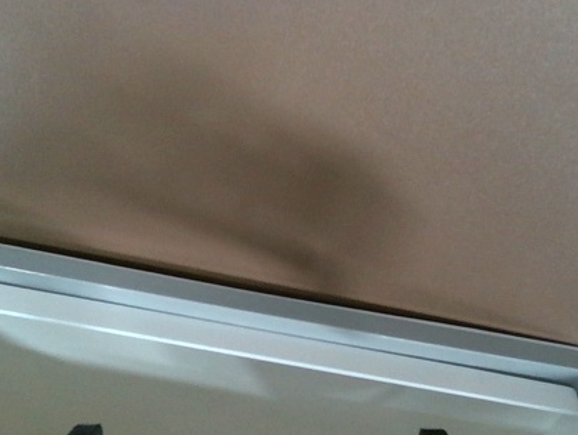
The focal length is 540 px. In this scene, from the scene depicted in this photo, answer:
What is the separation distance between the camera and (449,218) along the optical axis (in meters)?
0.174

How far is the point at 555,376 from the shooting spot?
19.6 centimetres

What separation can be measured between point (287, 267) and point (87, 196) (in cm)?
7.5

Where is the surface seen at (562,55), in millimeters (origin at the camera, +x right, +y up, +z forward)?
(70, 41, 139)

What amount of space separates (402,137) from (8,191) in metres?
0.136

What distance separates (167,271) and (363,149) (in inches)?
3.58

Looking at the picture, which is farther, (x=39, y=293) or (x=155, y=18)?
(x=39, y=293)

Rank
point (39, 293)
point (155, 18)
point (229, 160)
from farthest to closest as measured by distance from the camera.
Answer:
1. point (39, 293)
2. point (229, 160)
3. point (155, 18)

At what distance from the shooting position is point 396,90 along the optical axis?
150 mm

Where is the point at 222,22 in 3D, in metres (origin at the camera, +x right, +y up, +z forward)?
(-0.017, 0.051, 0.144)

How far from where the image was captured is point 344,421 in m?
0.207

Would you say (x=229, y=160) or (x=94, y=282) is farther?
(x=94, y=282)

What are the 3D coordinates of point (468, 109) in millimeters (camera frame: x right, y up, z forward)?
(50, 30, 150)

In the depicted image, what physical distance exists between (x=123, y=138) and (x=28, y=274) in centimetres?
6.5

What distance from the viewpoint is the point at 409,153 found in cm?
16.1

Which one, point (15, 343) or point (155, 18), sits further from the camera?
point (15, 343)

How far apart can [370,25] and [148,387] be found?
0.151 metres

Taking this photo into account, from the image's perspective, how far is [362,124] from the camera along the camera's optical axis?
157mm

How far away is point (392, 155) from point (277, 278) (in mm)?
66

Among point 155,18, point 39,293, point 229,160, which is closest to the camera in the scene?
point 155,18

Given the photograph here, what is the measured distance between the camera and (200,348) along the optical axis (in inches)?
7.42

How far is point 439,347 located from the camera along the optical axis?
0.634 ft

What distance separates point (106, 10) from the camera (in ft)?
0.479
